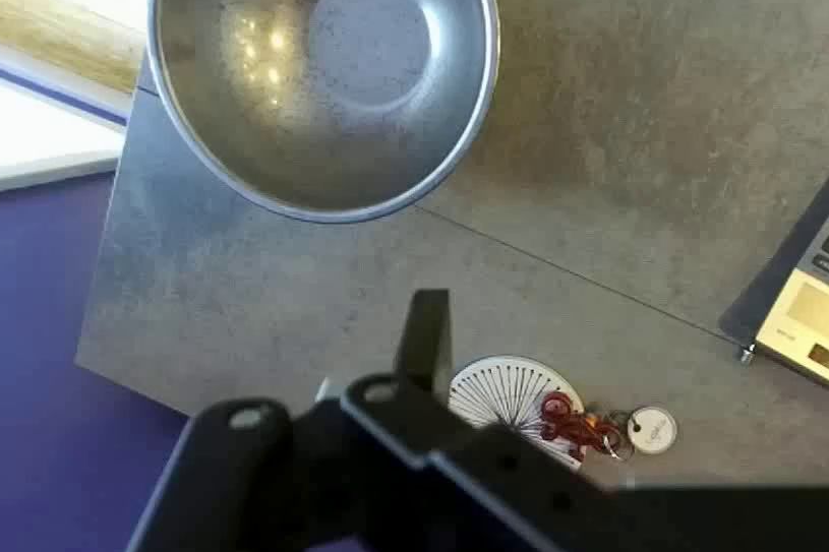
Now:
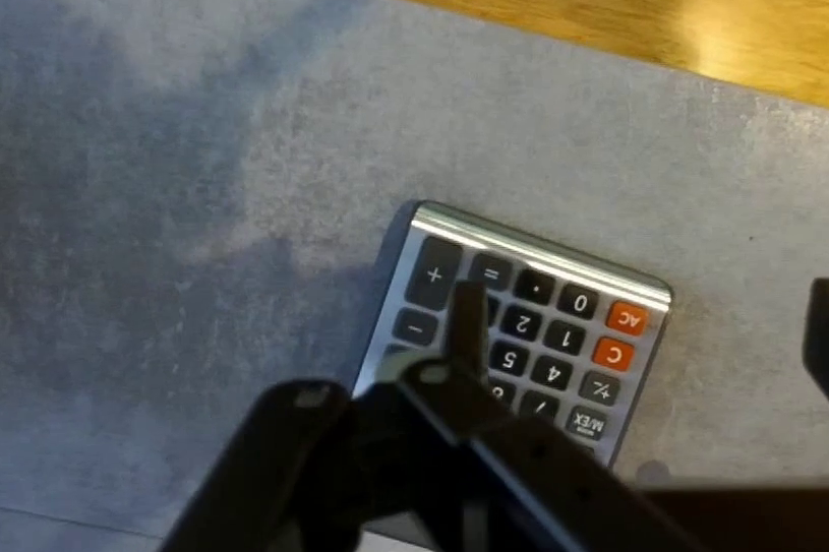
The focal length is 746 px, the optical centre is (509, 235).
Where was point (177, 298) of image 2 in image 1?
[708, 161]
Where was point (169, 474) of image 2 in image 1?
[671, 269]
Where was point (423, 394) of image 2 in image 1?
on the gripper
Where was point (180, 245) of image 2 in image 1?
[719, 129]
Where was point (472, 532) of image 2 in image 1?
on the gripper
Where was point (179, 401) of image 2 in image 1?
[690, 225]
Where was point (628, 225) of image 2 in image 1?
out of view
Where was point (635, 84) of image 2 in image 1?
out of view
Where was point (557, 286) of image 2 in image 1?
out of view
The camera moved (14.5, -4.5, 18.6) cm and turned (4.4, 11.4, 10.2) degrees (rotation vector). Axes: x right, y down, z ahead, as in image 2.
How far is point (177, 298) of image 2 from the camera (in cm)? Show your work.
In image 1: (708, 161)
Lens distortion: small
Corrected for the turn = (708, 161) rotated by (-4.4, -11.4, -10.2) degrees = (545, 200)
Parallax in x = 545 - 177 = 368 px
Pixels from centre = 545 - 509 = 36 px
Depth = (focal length × move right - pixels from centre × move ahead) / parallax = (746 × 14.5 - 36 × 18.6) / 368 = (10817 - 669.6) / 368 = 10147.4 / 368 = 27.6 cm
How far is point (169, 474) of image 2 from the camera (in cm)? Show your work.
In image 1: (671, 269)
Lens distortion: small
Corrected for the turn = (671, 269) rotated by (-4.4, -11.4, -10.2) degrees = (530, 309)
Parallax in x = 530 - 169 = 361 px
Pixels from centre = 530 - 509 = 21 px
Depth = (focal length × move right - pixels from centre × move ahead) / parallax = (746 × 14.5 - 21 × 18.6) / 361 = (10817 - 390.6) / 361 = 10426.4 / 361 = 28.9 cm
